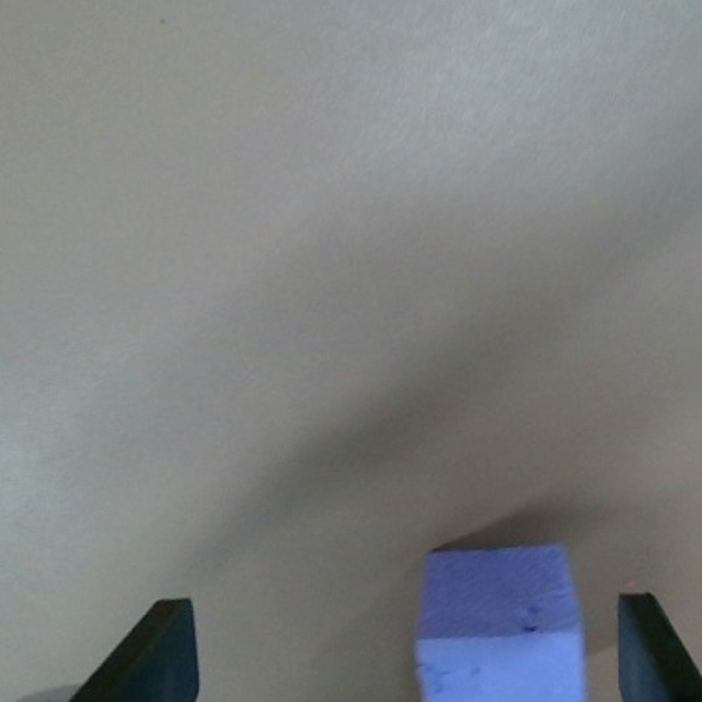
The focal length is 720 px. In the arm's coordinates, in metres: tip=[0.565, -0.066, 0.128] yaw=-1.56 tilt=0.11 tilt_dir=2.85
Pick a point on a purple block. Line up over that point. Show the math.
Purple block: pixel (498, 654)
Where the gripper would land: (436, 417)
Error right in the image ≈ 0.024 m
Error up in the image ≈ -0.070 m
Image right, in the arm's axes = (cos(yaw), sin(yaw)) = (cos(-1.56), sin(-1.56)) = (0.011, -1.000)
Image up, in the arm's axes = (-sin(yaw), cos(yaw)) = (1.000, 0.011)
Move = error right × image right + error up × image up = 0.024 × (0.011, -1.000) + (-0.070) × (1.000, 0.011) = (-0.070, -0.025) m
Goal = tip + move = (0.565, -0.066) + (-0.070, -0.025) = (0.495, -0.091) m
Distance to move = √((-0.070)² + (-0.025)²) = 0.074 m
Lined up already (within 0.02 m)? 0.074 ≥ 0.02, so no
